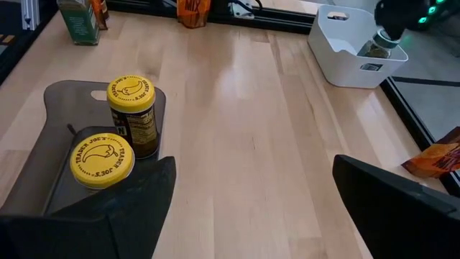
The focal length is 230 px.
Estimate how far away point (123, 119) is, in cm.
25.1
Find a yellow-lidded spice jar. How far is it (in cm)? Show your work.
Pixel: (131, 89)
Edges: (113, 118), (154, 115)
Size in pixels = sqrt((154 - 113)^2 + (118 - 115)^2) = 41 px
Real size ≈ 4.4 cm
Distance from the camera = focal length * real size / size in pixels = 230 * 4.4 / 41 = 24.7 cm
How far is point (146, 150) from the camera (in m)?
0.305
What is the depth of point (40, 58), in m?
0.406
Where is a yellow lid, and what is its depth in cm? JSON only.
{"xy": [103, 154], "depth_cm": 19.6}
